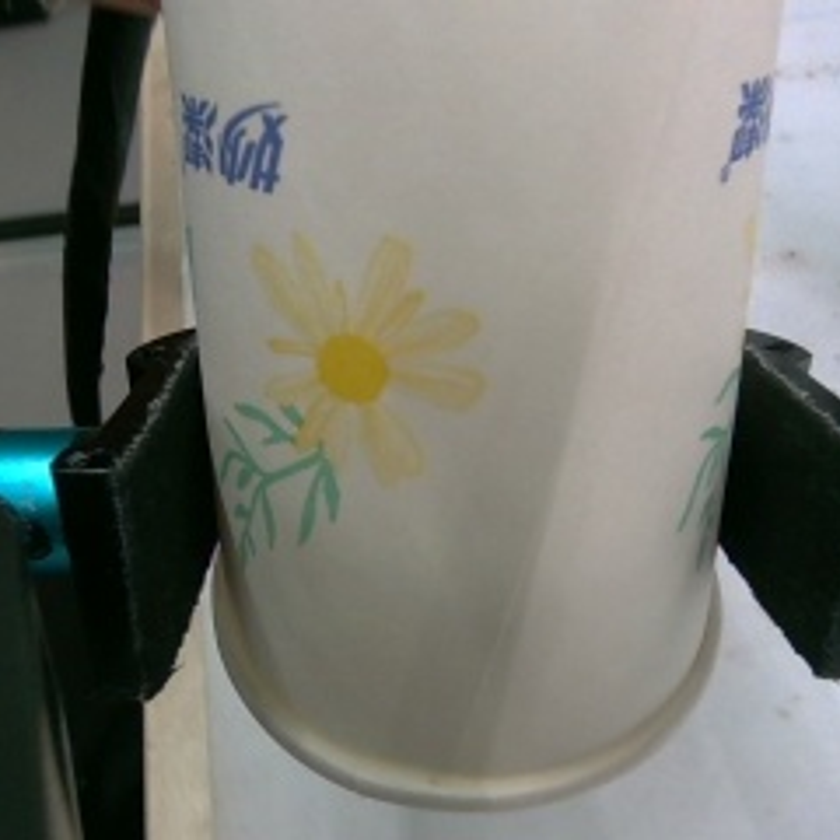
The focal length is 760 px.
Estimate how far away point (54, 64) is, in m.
1.88
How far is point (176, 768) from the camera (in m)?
0.16
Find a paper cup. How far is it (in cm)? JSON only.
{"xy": [474, 169], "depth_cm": 6.4}
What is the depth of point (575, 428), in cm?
7.3
